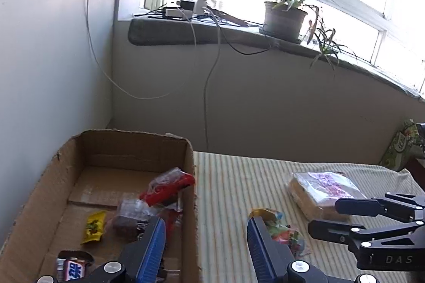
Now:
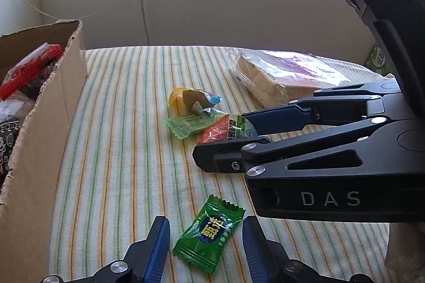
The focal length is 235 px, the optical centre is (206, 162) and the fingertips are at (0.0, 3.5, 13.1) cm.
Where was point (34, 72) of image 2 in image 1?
[172, 191]
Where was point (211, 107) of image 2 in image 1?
[278, 222]
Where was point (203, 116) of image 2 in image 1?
[272, 228]
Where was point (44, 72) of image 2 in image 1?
[180, 192]
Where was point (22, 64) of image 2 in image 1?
[163, 183]
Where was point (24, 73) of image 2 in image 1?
[165, 190]
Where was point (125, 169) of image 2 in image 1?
[227, 259]
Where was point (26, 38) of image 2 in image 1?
[138, 139]
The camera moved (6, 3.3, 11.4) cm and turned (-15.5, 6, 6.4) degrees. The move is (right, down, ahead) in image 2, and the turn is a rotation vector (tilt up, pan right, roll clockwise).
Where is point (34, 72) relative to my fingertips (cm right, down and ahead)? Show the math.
Same point in image 1: (172, 191)
Lens distortion: too large to triangulate
Depth ≈ 12.1 cm
Right of the camera ≈ -11.9 cm
Down from the camera ≈ -6.2 cm
From the fingertips = (right, down, depth) - fingertips = (-11.9, -6.2, 12.1) - (0.0, 3.5, 13.1) = (-11.9, -9.7, -1.0) cm
If I closed now, would that point be between the fingertips? no
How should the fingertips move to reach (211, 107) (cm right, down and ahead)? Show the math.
Same point in image 1: (278, 222)
Lens distortion: too large to triangulate
Depth ≈ 18.3 cm
Right of the camera = (x - centre x) * depth / focal length = (211 - 206) * 18.3 / 235 = 0.4 cm
Down from the camera = (y - centre y) * depth / focal length = (107 - 162) * 18.3 / 235 = -4.3 cm
From the fingertips = (right, down, depth) - fingertips = (0.4, -4.3, 18.3) - (0.0, 3.5, 13.1) = (0.4, -7.8, 5.2) cm
If I closed now, would that point be between the fingertips? no
